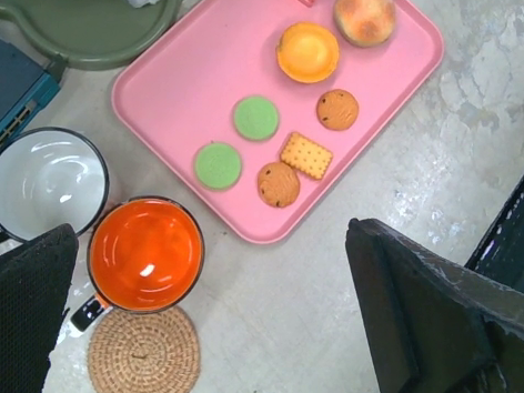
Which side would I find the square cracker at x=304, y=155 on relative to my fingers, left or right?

right

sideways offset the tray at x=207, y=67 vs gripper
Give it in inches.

1.2 in to the left

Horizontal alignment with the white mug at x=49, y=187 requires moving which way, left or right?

left

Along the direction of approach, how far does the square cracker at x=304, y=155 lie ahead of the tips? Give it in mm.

230 mm

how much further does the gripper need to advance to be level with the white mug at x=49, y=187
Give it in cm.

14.3 cm

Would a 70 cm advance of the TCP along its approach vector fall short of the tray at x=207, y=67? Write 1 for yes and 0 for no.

0

